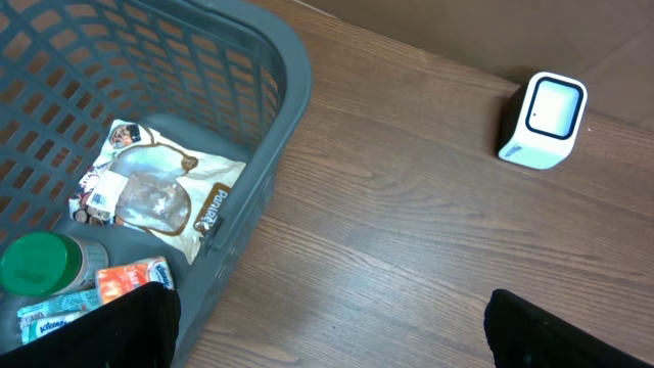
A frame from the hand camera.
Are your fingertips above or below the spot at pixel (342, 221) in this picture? Below.
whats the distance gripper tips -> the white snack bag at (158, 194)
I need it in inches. 15.7 inches.
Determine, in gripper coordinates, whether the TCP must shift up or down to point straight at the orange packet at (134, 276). Down.
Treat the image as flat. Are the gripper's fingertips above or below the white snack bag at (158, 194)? Below.
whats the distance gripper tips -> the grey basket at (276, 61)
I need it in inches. 8.1 inches.
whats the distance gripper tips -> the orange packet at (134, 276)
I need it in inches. 14.9 inches.
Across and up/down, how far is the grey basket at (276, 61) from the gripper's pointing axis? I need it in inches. 1.5 inches to the left and 1.8 inches up.
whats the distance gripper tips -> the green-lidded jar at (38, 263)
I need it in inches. 15.6 inches.
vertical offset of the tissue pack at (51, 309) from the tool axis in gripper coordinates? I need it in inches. 9.0 inches down.
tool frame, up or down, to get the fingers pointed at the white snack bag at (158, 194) Down.
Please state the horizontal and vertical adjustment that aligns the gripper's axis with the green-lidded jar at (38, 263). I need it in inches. 12.0 inches to the left and 6.1 inches down.
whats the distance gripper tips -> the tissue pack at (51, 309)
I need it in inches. 17.6 inches.
